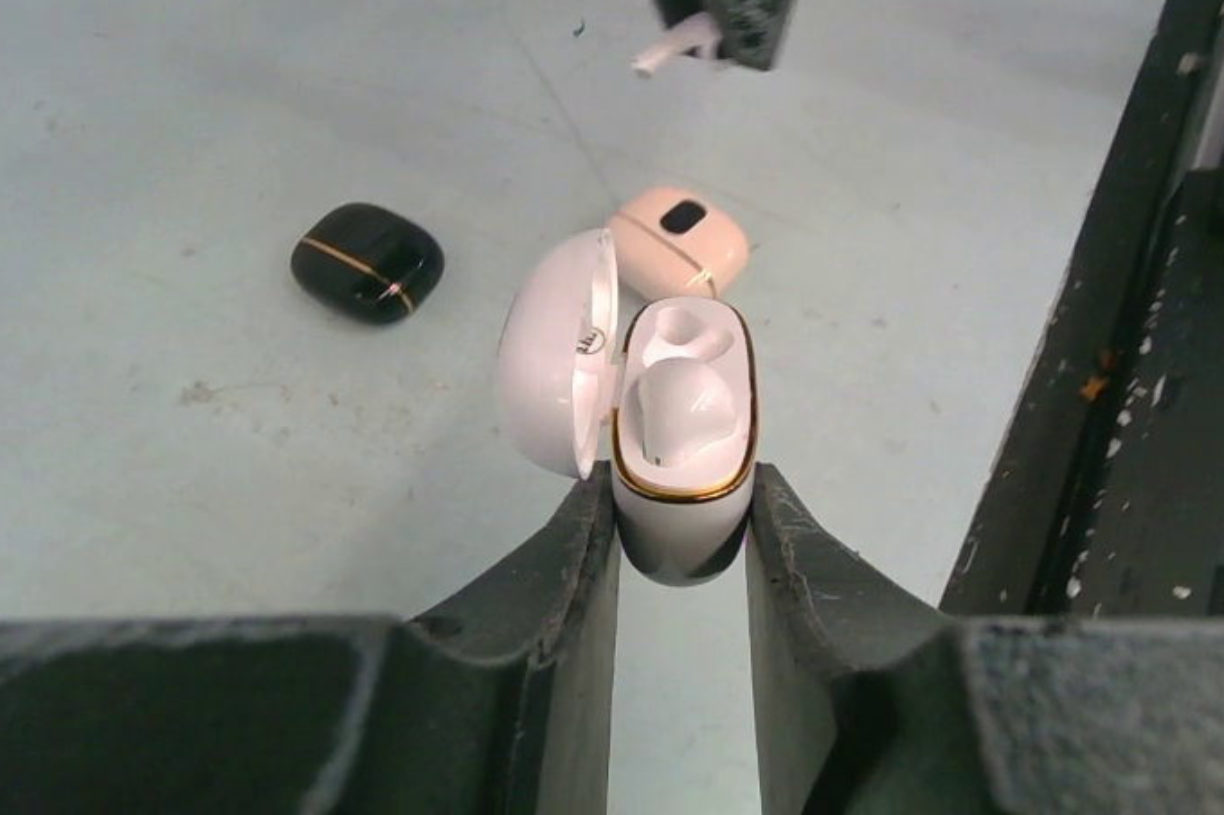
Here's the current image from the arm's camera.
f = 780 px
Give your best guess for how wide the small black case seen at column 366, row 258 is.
5 centimetres
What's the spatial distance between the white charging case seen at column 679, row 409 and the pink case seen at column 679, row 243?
18 centimetres
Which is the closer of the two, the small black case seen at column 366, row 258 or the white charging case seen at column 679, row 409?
The white charging case
